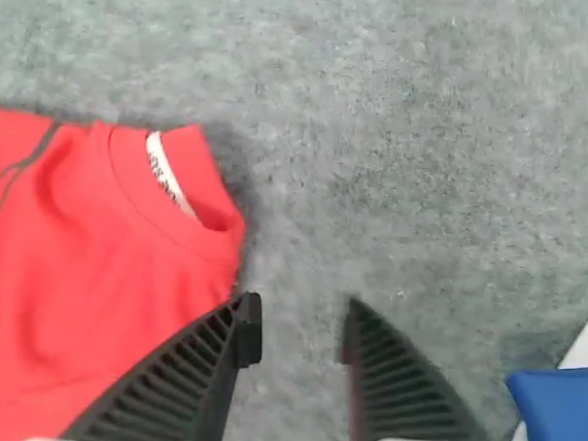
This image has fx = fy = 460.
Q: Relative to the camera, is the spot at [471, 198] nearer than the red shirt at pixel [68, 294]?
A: nope
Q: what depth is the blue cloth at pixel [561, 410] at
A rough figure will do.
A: 20 centimeters
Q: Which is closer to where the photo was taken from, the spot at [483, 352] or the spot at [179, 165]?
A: the spot at [179, 165]
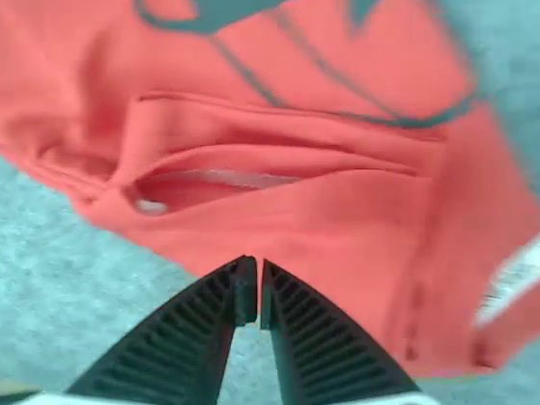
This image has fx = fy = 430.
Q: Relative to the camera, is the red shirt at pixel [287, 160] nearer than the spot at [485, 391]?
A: yep
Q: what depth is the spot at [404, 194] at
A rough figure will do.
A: 15 centimeters
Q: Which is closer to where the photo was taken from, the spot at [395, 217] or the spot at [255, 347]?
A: the spot at [395, 217]
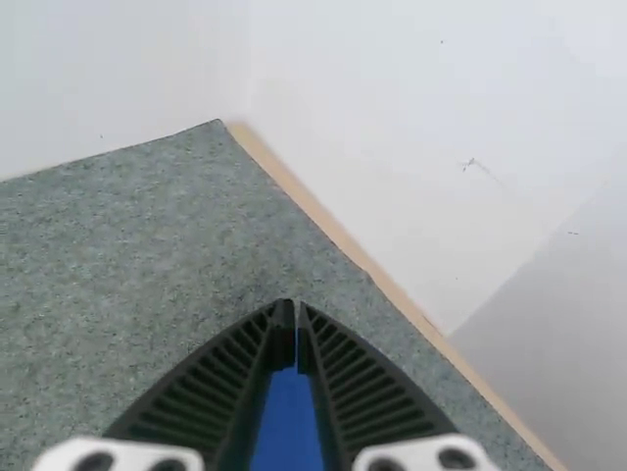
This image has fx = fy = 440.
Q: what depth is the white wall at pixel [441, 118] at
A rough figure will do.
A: 41 centimeters
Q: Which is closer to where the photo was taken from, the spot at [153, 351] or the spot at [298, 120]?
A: the spot at [153, 351]
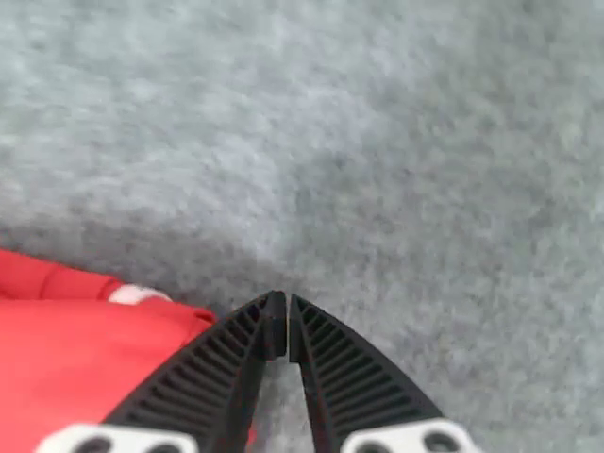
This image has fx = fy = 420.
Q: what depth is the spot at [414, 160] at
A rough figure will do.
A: 14 centimeters
